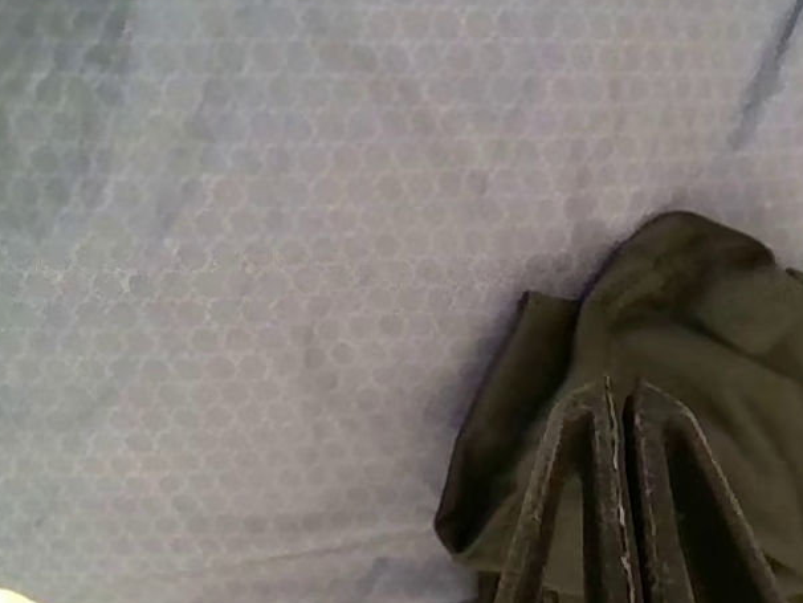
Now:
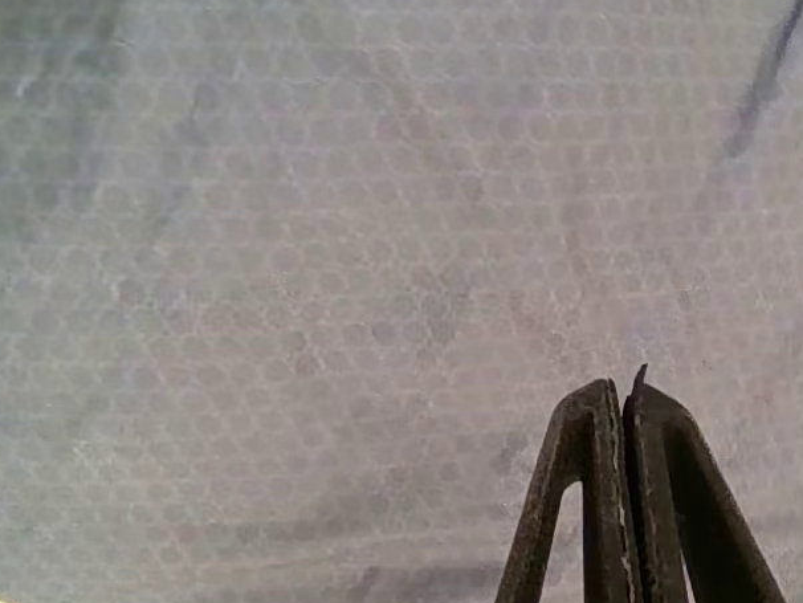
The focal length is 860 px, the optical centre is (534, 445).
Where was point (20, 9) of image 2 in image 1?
[32, 8]
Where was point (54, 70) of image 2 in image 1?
[65, 67]
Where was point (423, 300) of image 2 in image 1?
[429, 293]
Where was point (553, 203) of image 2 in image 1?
[557, 197]
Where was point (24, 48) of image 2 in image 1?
[36, 46]
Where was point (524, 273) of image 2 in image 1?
[528, 266]
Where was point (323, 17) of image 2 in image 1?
[330, 14]
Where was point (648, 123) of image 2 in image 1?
[652, 117]
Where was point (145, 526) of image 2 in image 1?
[155, 518]
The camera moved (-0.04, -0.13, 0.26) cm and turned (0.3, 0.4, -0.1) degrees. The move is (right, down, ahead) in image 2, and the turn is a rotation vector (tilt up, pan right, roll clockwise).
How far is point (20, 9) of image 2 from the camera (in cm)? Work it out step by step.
In image 1: (32, 8)
Lens distortion: small
With the camera's turn undone = (32, 8) rotated by (-0.3, -0.4, 0.1) degrees = (26, 11)
Disparity in x = 26 − 20 = 6 px, too small to triangulate
Estimated depth ≈ 19.7 cm
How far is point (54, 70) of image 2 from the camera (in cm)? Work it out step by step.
In image 1: (65, 67)
Lens distortion: small
With the camera's turn undone = (65, 67) rotated by (-0.3, -0.4, 0.1) degrees = (59, 70)
Disparity in x = 59 − 54 = 5 px, too small to triangulate
Estimated depth ≈ 20.0 cm
